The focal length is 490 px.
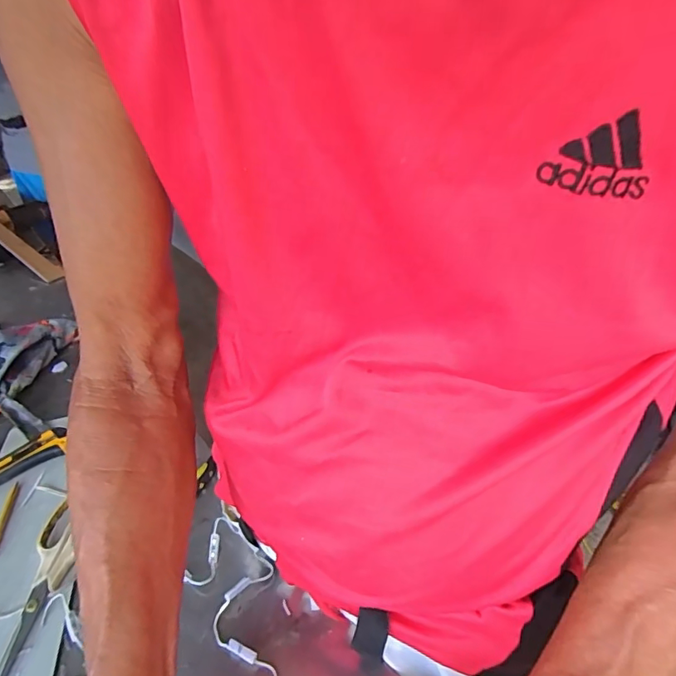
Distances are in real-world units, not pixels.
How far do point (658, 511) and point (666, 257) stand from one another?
187 mm

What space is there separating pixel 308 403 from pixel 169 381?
113 mm

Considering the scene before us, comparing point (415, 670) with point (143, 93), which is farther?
point (415, 670)

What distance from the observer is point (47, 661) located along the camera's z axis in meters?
0.380

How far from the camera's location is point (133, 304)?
283 mm

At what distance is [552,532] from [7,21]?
37.8 cm

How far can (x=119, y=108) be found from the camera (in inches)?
8.96

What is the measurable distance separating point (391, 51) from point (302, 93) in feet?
0.117

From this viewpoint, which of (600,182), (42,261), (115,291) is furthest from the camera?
(42,261)

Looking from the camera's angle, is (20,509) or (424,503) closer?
(424,503)

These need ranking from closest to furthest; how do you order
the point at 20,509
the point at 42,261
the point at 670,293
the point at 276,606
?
the point at 670,293
the point at 276,606
the point at 20,509
the point at 42,261

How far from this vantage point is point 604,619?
0.279m

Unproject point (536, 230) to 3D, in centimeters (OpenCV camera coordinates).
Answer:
(6.8, -3.7, 17.7)

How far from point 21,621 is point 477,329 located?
0.472m

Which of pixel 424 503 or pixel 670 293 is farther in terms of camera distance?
pixel 424 503

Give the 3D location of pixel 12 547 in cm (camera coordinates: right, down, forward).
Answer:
(-34.5, 22.2, 47.7)

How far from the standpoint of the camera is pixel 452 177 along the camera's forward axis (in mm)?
173

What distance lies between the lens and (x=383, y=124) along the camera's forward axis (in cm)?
16.7

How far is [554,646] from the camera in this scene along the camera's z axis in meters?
0.296

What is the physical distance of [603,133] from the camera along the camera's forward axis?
6.09 inches

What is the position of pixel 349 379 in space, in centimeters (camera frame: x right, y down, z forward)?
(0.5, 2.3, 26.0)

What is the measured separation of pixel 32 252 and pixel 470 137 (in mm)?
1181

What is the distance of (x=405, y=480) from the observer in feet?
0.846
